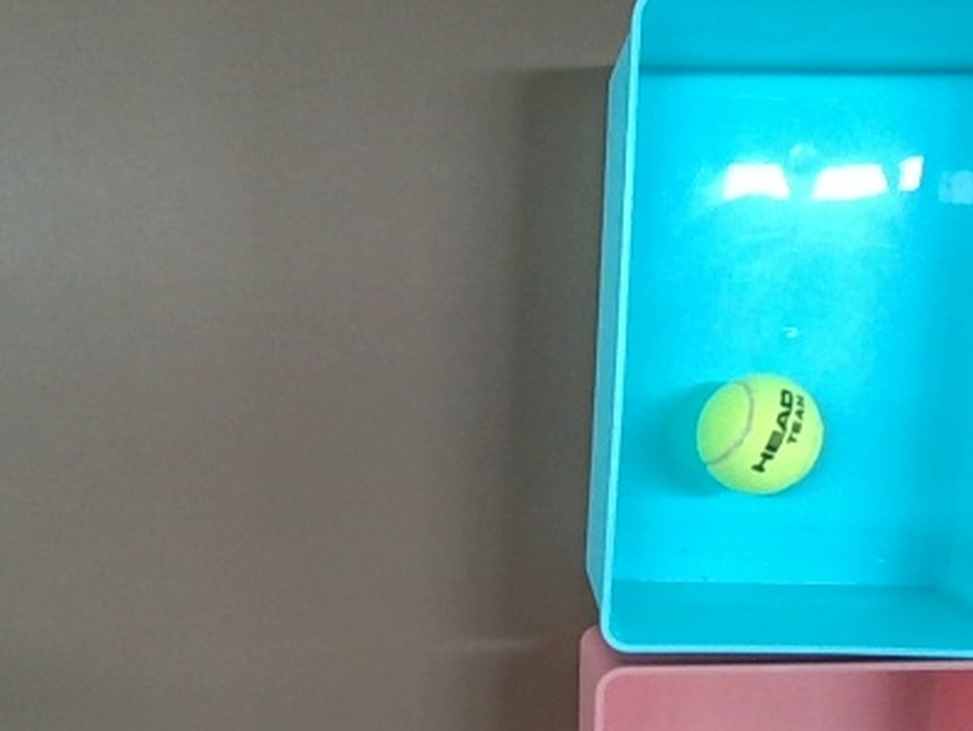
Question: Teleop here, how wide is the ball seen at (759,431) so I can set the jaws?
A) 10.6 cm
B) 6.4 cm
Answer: B) 6.4 cm

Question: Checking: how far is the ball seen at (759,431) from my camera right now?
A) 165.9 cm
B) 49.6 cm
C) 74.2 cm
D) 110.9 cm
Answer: B) 49.6 cm

